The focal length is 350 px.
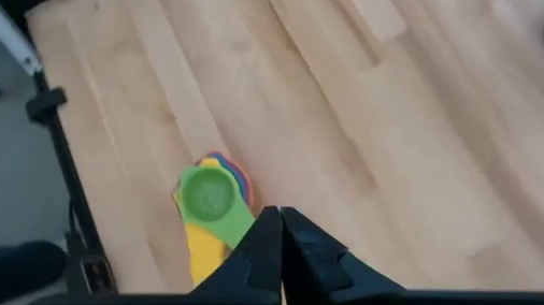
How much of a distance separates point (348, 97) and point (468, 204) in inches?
7.14

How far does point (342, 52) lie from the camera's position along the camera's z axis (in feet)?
1.490

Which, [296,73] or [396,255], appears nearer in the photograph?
[396,255]

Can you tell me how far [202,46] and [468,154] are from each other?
357 mm

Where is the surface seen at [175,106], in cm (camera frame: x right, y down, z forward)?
(-12.8, -6.0, 45.6)

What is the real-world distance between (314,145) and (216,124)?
0.127m

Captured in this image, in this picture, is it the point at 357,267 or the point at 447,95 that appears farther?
the point at 447,95

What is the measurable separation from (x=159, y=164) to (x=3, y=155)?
136.5 cm

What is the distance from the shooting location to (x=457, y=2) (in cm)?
45.7

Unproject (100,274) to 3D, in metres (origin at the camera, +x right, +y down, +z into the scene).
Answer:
(-0.199, 0.141, 0.387)

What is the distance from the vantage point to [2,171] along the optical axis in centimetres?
136.8

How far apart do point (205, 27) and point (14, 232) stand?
132.8 cm

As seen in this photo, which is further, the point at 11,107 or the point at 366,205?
the point at 11,107

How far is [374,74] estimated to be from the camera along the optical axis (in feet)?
1.456

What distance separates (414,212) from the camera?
40.3 centimetres

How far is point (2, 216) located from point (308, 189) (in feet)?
4.784

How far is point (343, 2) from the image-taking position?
47.0 cm

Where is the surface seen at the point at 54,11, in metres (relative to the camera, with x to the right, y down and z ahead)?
(-0.333, -0.216, 0.512)

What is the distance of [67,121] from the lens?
466 millimetres

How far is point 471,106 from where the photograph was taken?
0.425m

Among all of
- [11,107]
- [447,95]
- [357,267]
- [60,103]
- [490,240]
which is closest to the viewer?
[357,267]

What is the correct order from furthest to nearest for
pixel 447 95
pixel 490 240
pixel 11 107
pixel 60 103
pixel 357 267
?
pixel 11 107 > pixel 60 103 > pixel 447 95 > pixel 490 240 > pixel 357 267

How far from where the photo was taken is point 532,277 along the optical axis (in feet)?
1.244
